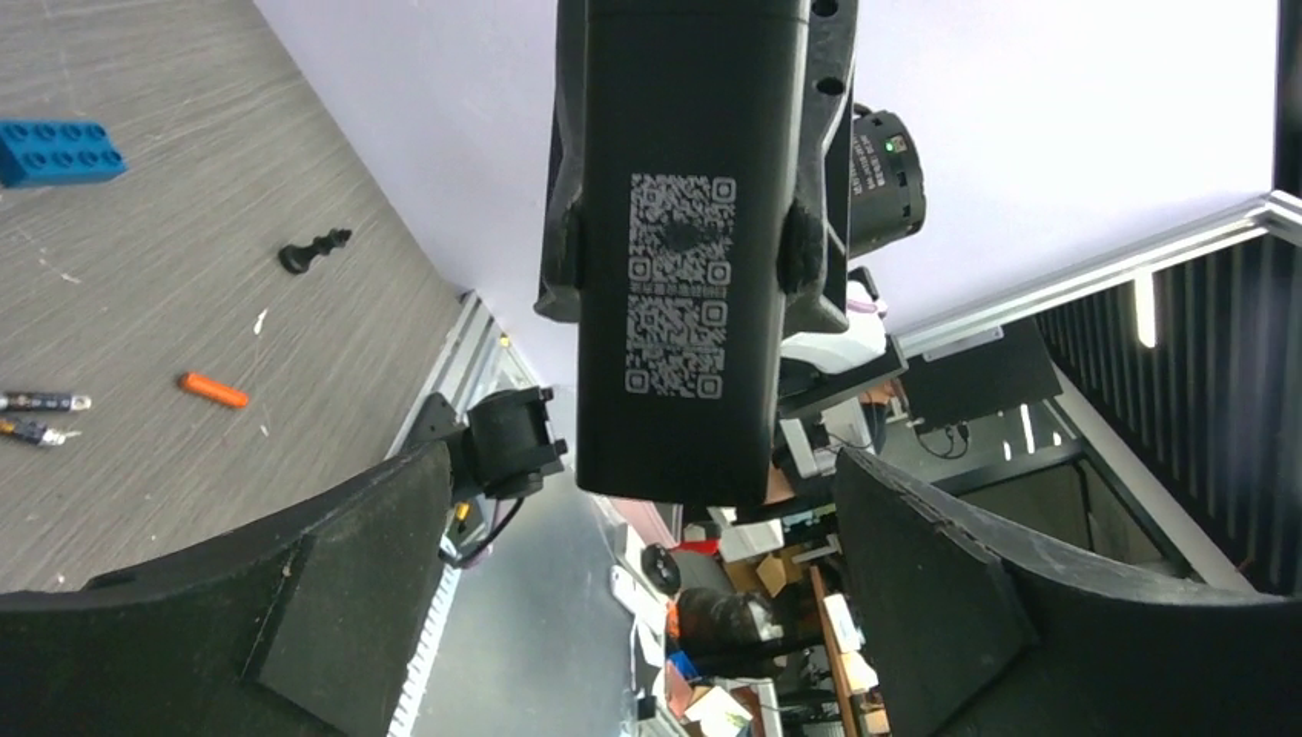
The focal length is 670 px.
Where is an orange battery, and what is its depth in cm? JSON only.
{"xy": [197, 383], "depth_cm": 42.5}
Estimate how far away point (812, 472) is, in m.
1.071
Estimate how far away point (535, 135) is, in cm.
73.0
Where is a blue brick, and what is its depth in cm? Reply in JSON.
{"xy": [56, 152], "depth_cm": 37.8}
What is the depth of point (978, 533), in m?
0.089
